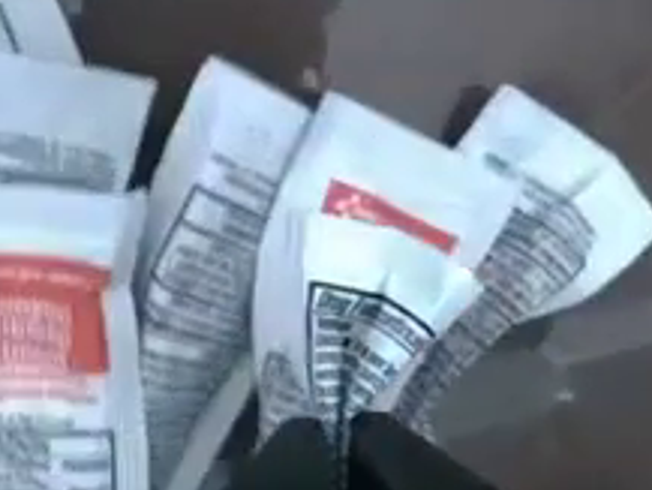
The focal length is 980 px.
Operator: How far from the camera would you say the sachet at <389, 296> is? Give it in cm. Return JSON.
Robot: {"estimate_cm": 12.0}
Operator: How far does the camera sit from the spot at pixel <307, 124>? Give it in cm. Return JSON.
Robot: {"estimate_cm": 12.2}
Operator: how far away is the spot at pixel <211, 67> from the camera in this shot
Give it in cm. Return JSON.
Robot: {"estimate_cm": 11.9}
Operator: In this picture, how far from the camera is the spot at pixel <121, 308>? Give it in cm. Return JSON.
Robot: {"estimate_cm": 11.9}
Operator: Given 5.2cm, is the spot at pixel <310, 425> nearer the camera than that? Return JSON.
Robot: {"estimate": false}
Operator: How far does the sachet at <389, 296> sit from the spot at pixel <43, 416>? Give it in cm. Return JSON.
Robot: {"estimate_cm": 4.6}
